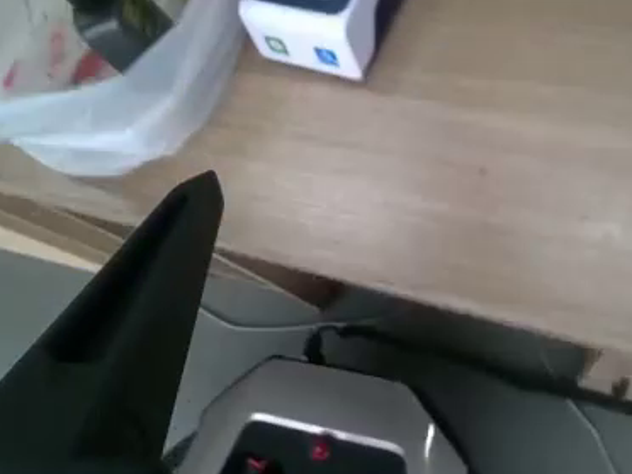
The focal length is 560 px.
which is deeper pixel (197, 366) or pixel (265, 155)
Pixel (197, 366).
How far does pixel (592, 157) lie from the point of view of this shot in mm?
367 millimeters.
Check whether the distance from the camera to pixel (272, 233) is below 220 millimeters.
No.
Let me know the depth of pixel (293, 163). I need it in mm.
435 millimeters.
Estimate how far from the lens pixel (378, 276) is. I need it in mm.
385 millimeters.
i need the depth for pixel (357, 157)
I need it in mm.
421 millimeters.
